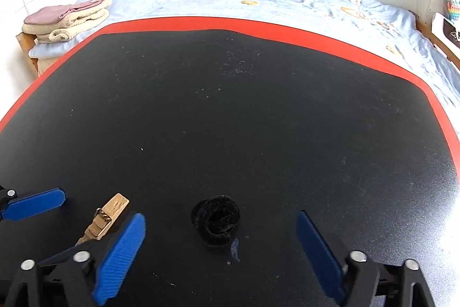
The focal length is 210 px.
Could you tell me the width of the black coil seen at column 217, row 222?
2.7 centimetres
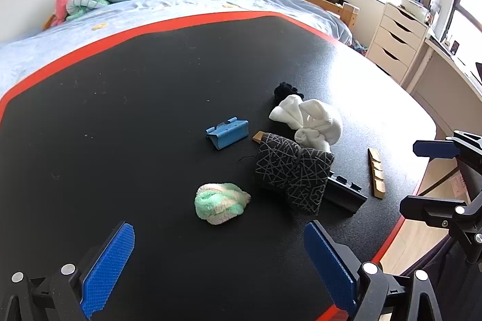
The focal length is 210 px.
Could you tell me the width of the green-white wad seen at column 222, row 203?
2.5 centimetres
